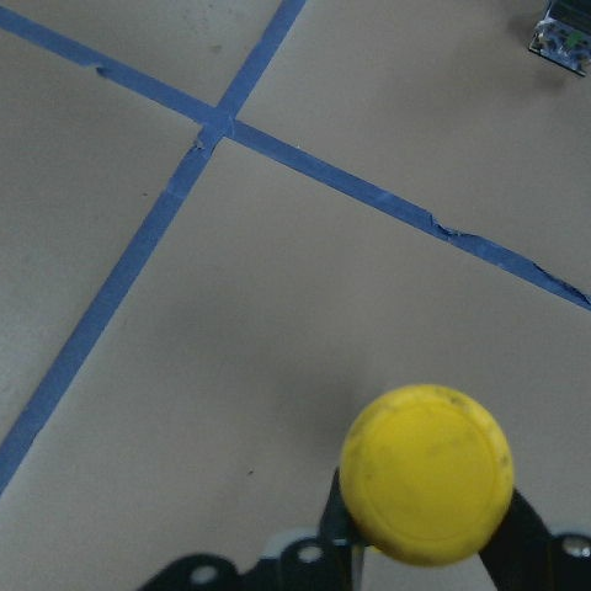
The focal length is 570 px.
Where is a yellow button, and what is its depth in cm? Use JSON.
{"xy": [427, 468], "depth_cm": 12.9}
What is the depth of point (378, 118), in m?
0.266
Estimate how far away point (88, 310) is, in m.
0.228
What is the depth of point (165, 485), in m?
0.216
